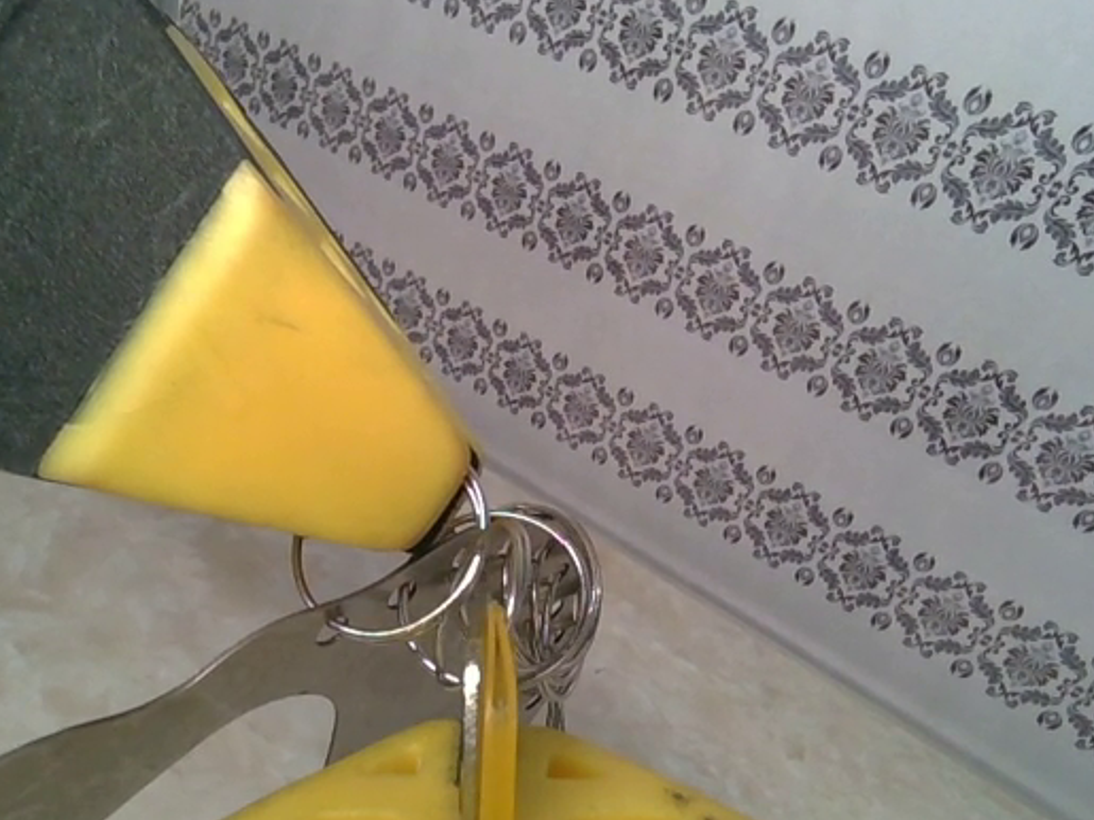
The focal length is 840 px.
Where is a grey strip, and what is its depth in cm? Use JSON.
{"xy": [1063, 457], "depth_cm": 50.4}
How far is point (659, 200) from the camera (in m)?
0.585
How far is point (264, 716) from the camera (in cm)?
43.7
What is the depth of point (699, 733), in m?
0.513
